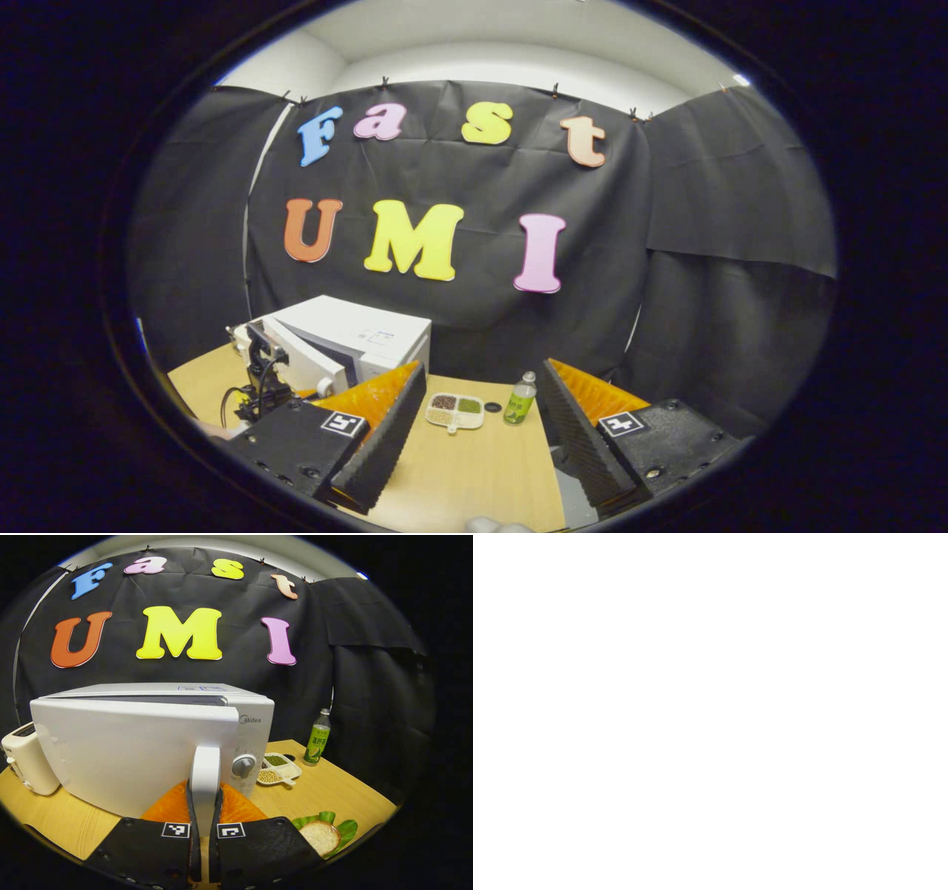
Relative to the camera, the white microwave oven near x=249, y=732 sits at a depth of 21 cm.
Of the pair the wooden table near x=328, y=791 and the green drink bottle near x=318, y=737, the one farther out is the green drink bottle.
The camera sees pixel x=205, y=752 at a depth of 12 cm.
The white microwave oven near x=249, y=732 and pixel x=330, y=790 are 34 cm apart.
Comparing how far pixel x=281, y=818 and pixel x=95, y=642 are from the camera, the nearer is pixel x=281, y=818.
